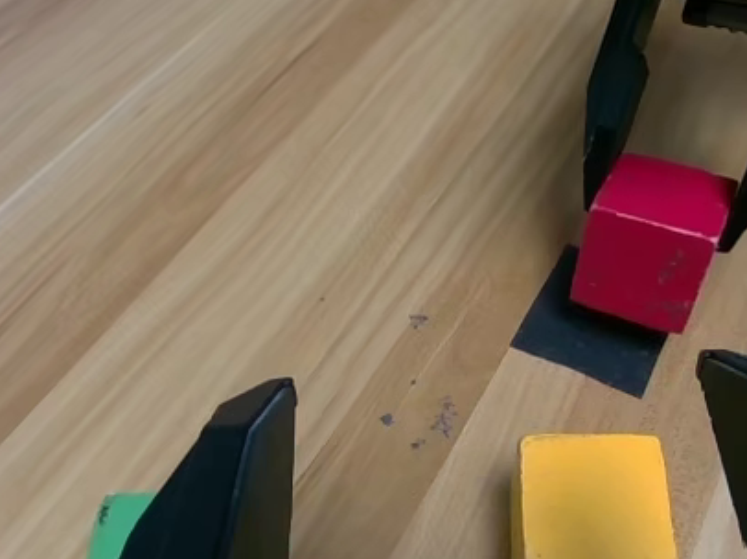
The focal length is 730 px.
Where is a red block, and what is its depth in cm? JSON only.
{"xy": [657, 214], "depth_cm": 23.1}
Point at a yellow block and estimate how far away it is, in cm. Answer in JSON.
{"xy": [591, 512], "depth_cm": 19.4}
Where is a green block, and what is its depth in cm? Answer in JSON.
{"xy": [122, 508], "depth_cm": 19.7}
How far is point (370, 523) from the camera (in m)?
0.235
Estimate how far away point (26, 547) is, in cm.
23.3
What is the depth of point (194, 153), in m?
0.332
